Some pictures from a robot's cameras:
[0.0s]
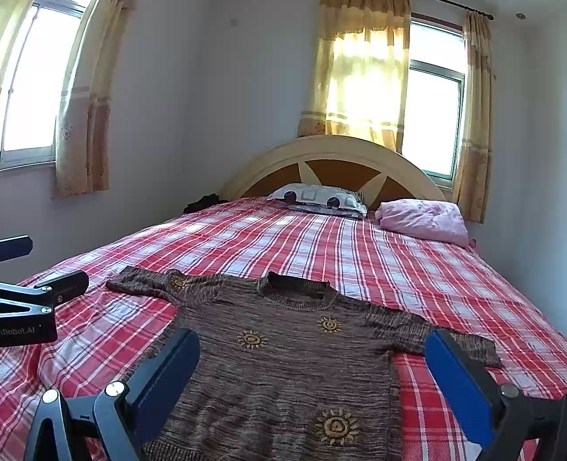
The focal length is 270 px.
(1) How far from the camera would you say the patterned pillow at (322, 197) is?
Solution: 1.71 m
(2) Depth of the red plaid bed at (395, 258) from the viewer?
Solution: 0.98 m
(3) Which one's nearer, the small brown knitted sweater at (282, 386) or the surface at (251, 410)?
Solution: the surface at (251, 410)
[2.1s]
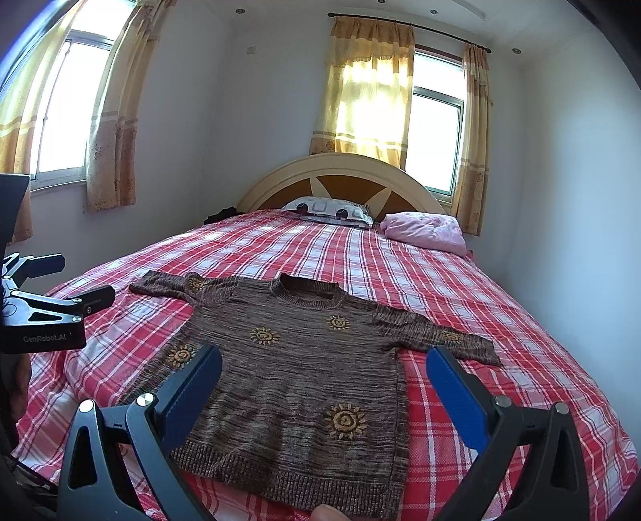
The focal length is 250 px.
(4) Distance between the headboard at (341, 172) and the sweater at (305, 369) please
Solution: 1.80 m
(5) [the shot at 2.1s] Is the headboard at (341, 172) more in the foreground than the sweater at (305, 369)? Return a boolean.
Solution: false
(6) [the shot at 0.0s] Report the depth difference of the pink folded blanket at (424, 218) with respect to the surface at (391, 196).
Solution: -0.44 m
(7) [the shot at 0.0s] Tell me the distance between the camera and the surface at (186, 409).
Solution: 0.28 m
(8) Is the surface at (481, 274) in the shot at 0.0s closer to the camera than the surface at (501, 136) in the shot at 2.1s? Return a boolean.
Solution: true
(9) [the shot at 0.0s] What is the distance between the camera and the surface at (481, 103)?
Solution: 1.47 m
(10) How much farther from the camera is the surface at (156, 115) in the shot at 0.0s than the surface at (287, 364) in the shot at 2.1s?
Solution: 1.47 m
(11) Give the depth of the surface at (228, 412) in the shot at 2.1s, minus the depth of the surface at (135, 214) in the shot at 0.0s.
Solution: -1.59 m
